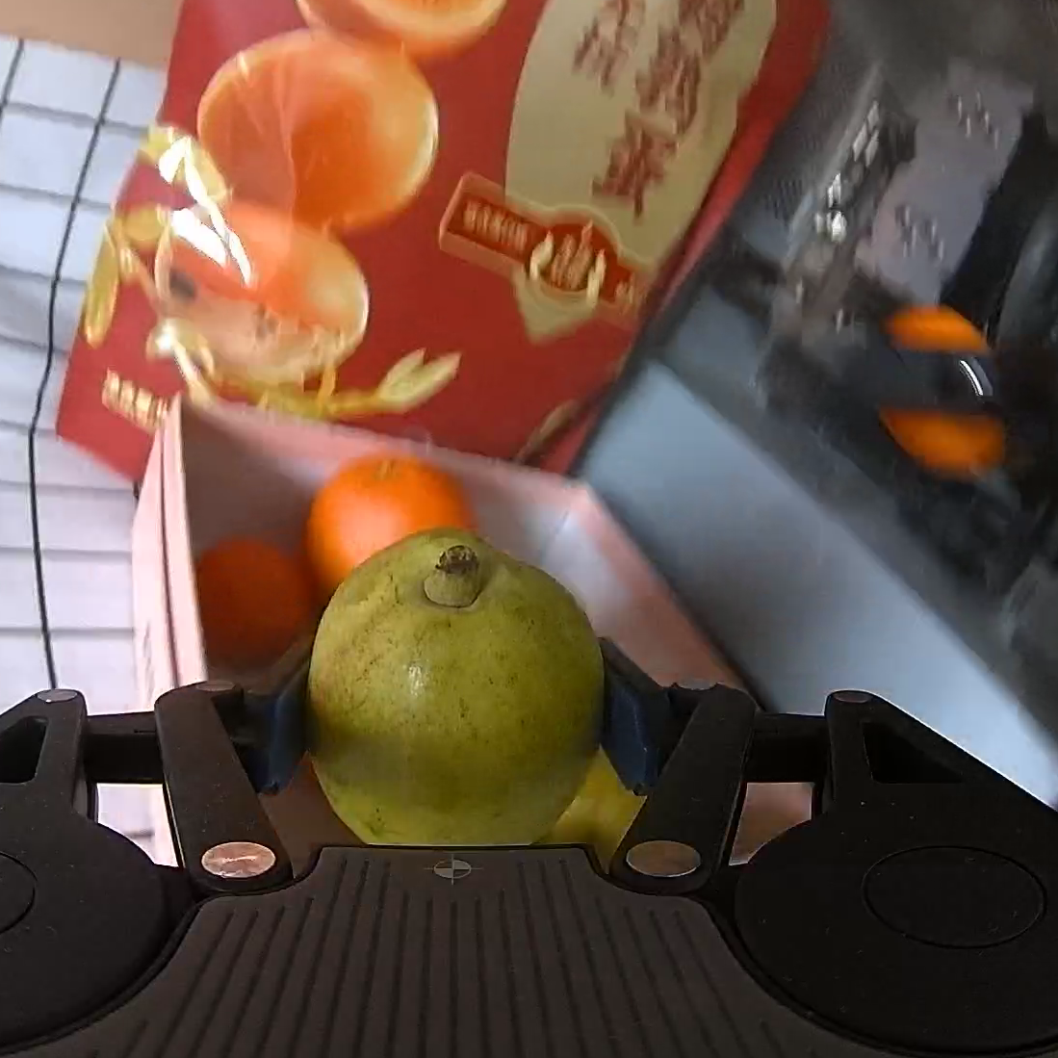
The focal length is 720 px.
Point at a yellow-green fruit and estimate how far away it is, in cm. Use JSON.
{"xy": [455, 673], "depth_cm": 11.1}
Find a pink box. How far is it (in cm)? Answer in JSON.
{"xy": [225, 469], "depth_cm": 25.7}
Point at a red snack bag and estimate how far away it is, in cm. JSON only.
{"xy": [460, 78], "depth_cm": 23.2}
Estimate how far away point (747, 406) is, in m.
0.386
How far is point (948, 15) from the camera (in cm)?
23.7
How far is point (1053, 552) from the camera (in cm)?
25.1
